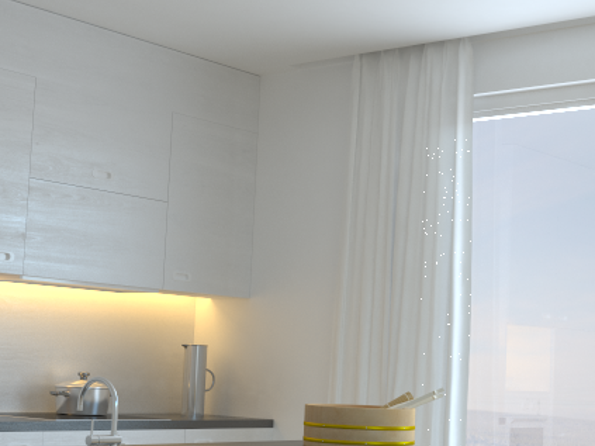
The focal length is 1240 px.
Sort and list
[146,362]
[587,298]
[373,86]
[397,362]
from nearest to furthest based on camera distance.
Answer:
[587,298] → [397,362] → [373,86] → [146,362]

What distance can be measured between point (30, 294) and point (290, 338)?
1268 millimetres

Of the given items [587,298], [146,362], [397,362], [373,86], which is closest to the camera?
[587,298]

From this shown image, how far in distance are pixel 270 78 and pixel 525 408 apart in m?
2.20

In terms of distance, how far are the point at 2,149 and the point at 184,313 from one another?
1634 mm

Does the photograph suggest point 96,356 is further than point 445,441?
Yes

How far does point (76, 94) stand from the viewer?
5551 mm

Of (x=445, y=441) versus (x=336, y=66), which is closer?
(x=445, y=441)

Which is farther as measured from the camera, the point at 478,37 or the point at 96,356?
the point at 96,356

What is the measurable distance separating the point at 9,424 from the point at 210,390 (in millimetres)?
1641

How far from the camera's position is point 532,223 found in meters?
5.42

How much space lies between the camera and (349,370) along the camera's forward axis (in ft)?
18.9

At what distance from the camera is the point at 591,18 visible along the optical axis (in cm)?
523

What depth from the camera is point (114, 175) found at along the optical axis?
570 centimetres

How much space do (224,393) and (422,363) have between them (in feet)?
4.32

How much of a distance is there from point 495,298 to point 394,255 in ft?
1.65

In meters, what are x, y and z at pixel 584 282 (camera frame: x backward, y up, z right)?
(-5.21, -0.25, 1.21)

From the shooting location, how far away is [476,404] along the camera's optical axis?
18.0 ft

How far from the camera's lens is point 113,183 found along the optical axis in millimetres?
5686

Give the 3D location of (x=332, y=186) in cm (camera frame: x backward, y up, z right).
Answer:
(-606, 18, 17)

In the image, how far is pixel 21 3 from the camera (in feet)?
17.6

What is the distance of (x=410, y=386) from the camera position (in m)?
5.50

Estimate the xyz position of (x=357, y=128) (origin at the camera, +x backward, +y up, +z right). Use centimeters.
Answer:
(-594, 45, 29)
